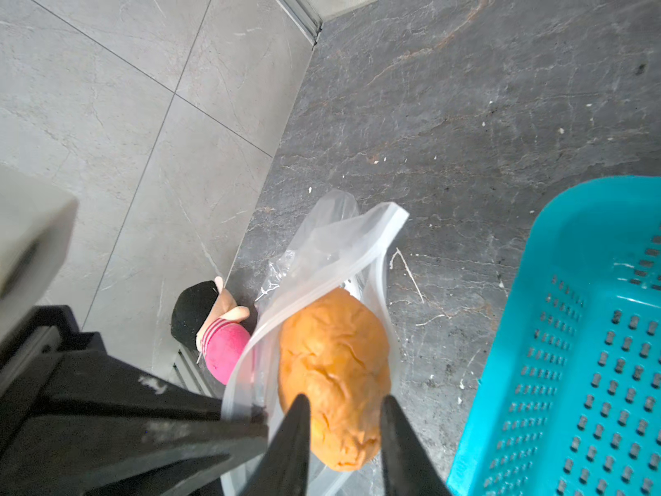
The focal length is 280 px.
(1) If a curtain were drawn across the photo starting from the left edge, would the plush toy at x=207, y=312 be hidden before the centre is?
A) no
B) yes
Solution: B
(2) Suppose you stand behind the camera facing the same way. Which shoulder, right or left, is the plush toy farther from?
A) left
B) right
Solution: B
